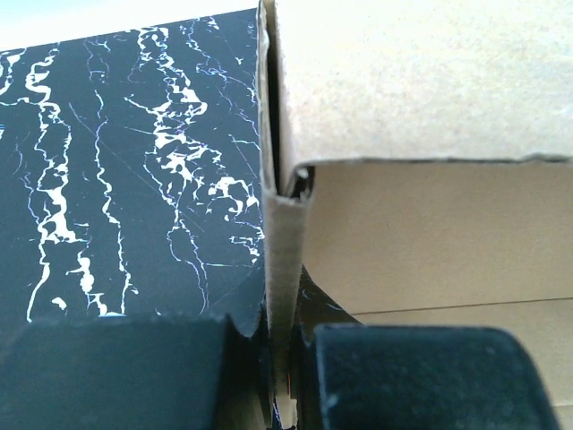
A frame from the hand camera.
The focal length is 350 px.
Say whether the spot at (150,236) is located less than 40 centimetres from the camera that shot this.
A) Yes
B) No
A
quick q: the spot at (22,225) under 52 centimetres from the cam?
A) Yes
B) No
A
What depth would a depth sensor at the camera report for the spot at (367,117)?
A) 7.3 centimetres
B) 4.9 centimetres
B
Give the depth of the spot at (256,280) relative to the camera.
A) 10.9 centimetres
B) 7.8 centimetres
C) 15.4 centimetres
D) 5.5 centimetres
A
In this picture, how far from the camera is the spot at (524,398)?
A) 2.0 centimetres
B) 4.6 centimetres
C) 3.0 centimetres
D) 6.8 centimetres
C
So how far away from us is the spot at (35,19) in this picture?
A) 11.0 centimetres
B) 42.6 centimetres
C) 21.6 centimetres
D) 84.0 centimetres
B
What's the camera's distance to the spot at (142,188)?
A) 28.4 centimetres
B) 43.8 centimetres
A
